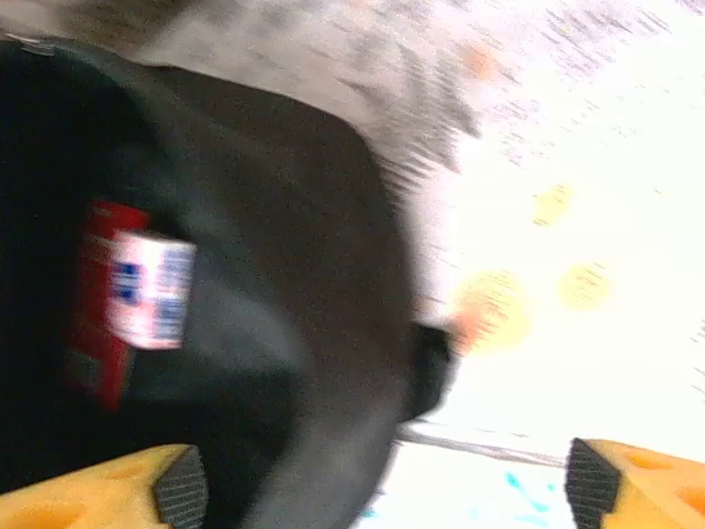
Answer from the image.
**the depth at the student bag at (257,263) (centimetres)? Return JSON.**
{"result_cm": 16.8}

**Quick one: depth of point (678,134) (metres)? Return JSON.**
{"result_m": 0.186}

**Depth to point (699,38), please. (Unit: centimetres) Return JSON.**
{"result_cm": 18.4}

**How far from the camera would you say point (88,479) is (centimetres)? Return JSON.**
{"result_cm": 7.7}

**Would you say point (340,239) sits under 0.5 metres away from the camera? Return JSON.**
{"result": true}

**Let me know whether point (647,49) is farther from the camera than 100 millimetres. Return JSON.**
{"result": true}

